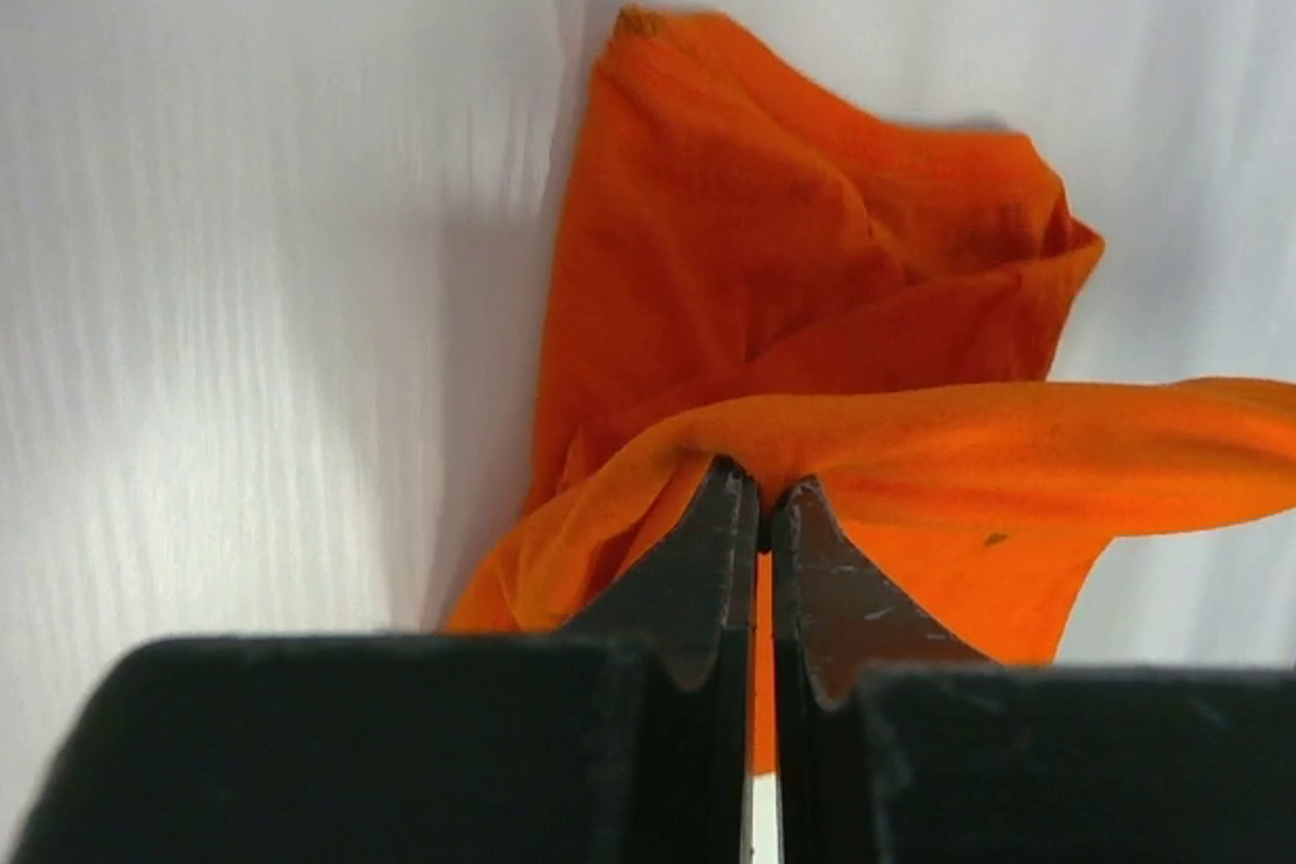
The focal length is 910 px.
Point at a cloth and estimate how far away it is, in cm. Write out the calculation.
Position in the image: (823, 263)
Endpoints: (547, 312), (1288, 506)
Span in the image = √((1288 − 547)² + (506 − 312)²) = 766 px
Physical span ≈ 22.3 cm
Depth = focal length × physical span ÷ span in the image = 910 × 22.3 ÷ 766 = 26.5 cm
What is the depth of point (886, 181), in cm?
28.7
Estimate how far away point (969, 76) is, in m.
0.304
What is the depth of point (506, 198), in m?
0.217
